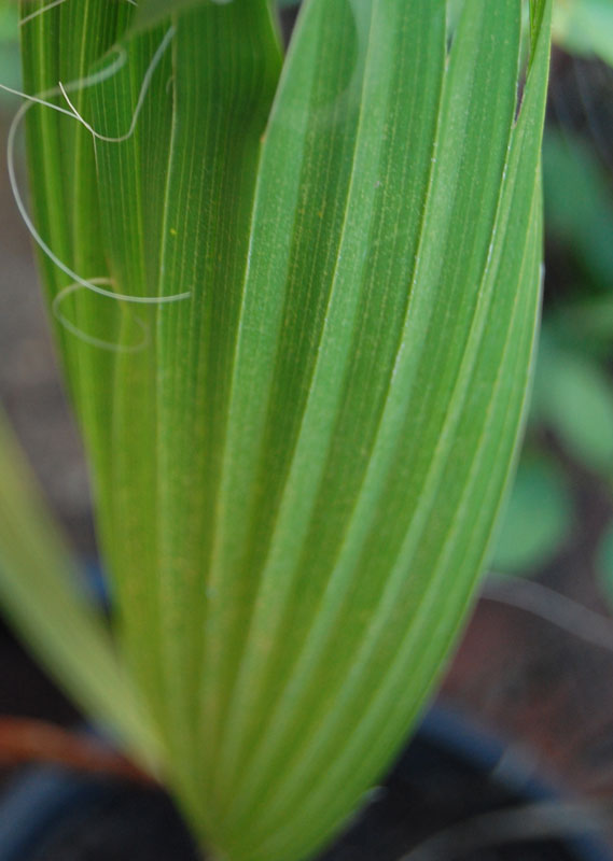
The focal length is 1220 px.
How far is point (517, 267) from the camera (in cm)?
23.5
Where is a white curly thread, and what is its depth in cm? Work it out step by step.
Pixel: (139, 99)
Endpoints: (87, 130), (173, 34)
Span in the image = √((173 − 87)² + (130 − 34)²) = 129 px
Actual span ≈ 2.2 cm
Depth = focal length × actual span ÷ span in the image = 1220 × 2.2 ÷ 129 = 20.8 cm
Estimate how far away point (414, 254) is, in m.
0.224
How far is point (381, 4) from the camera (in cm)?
19.7
